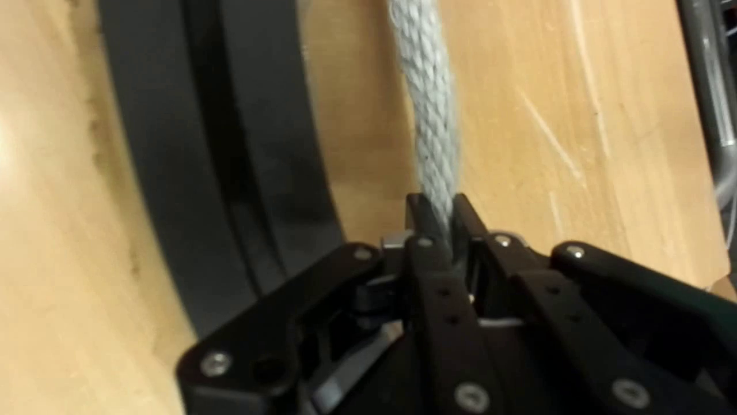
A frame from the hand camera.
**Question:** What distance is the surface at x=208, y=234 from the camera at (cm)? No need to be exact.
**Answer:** ~20cm

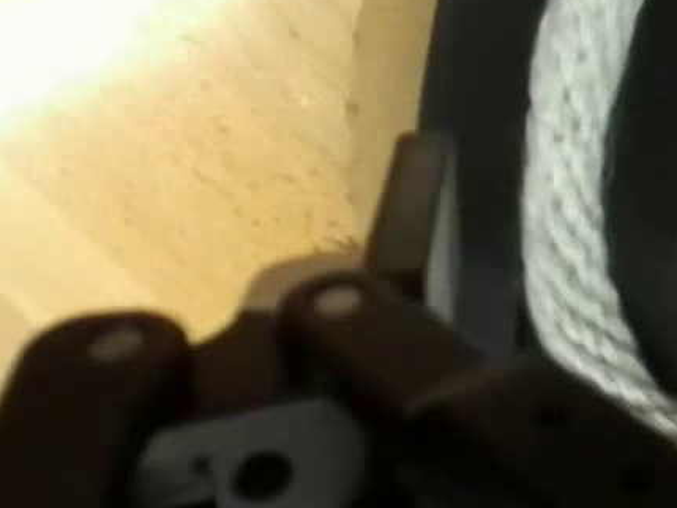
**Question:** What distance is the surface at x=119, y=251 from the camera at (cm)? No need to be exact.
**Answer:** ~37cm

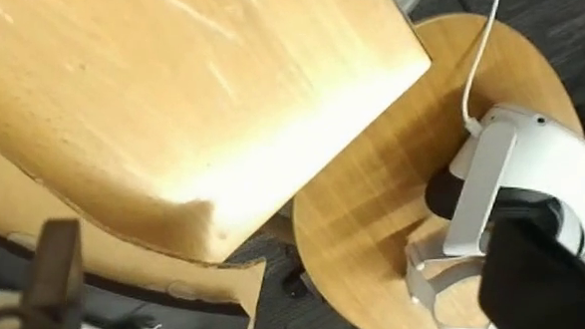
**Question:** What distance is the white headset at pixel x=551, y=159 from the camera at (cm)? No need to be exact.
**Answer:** ~70cm

